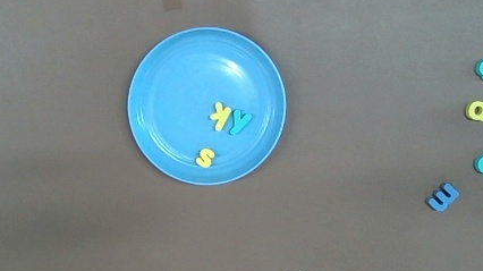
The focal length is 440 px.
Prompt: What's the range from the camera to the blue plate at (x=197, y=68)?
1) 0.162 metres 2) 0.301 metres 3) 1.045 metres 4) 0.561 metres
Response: 4)

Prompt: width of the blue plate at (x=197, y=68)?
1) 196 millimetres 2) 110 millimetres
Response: 1)

